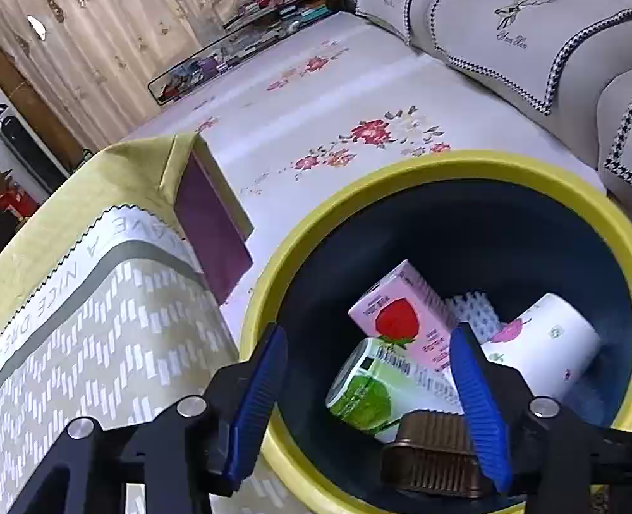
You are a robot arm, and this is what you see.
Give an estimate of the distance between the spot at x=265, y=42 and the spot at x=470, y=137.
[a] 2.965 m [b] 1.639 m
b
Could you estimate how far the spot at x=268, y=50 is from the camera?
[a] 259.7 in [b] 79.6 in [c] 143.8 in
b
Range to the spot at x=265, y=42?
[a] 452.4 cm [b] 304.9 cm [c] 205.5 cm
c
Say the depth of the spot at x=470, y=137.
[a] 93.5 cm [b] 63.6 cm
a
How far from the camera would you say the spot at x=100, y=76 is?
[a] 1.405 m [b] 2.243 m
b
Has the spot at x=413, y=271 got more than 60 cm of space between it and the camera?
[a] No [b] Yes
a
